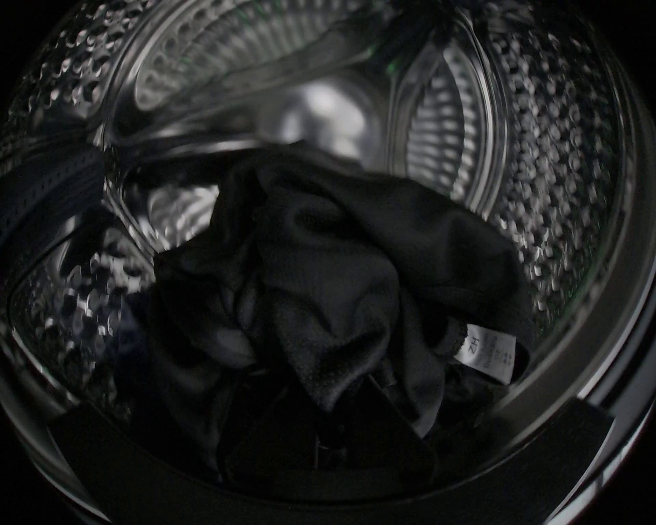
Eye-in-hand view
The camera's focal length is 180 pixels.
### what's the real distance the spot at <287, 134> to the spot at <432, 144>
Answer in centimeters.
About 15.7 cm.

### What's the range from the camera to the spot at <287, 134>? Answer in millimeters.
Close to 125 mm.

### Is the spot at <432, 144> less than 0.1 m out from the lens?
No.

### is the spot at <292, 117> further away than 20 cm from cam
No.

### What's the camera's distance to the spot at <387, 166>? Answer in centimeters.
Roughly 15.2 cm.

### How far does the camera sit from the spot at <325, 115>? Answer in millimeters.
Estimated at 118 mm.

